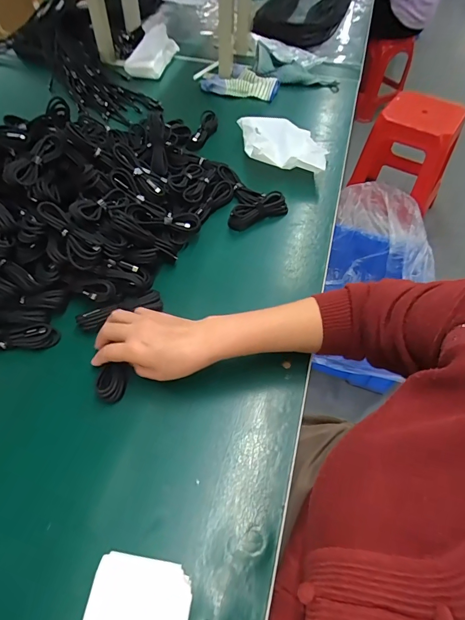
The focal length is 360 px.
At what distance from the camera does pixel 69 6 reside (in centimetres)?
92.5

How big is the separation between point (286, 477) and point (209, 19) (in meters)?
1.372

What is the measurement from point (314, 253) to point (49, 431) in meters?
0.457

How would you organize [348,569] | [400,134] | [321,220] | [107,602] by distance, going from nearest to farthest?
[348,569], [107,602], [321,220], [400,134]

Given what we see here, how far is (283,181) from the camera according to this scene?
0.721m

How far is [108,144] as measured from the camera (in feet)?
2.018

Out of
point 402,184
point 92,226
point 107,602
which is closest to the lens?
point 107,602

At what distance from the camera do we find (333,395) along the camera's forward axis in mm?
1222

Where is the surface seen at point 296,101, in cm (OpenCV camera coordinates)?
(16.3, -53.4, 93.1)

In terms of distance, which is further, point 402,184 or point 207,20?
point 402,184

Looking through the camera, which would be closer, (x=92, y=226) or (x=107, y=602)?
(x=107, y=602)

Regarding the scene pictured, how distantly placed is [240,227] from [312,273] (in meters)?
0.145

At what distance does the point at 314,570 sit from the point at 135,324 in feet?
0.932

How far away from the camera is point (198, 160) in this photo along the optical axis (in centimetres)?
70.5

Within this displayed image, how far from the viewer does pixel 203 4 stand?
1.171 m

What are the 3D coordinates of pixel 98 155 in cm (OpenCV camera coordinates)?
(-21.6, -24.9, 58.7)

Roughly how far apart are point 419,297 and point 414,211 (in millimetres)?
1272

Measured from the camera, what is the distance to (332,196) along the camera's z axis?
0.683m

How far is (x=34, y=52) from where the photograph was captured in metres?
0.962

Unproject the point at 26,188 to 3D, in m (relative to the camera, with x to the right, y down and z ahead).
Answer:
(-0.293, -0.173, 0.519)

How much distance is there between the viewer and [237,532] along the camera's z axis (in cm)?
35.5

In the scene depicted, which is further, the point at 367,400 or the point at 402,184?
the point at 402,184

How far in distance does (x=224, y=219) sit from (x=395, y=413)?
44.5 cm
